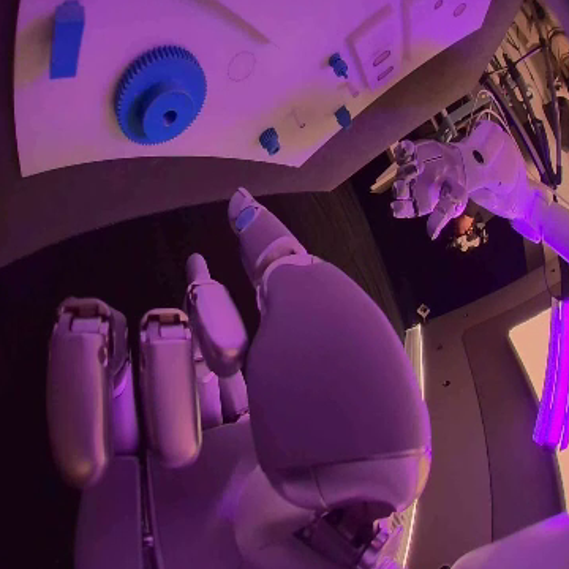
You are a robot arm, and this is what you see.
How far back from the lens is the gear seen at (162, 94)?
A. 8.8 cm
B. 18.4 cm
A
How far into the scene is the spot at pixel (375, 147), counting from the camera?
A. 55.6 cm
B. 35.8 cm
A
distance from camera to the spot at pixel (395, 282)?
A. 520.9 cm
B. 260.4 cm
B
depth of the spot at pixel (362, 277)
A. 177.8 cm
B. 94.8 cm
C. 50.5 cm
A
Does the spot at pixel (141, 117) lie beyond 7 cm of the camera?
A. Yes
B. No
A
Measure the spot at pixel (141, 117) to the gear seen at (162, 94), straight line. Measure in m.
0.019 m
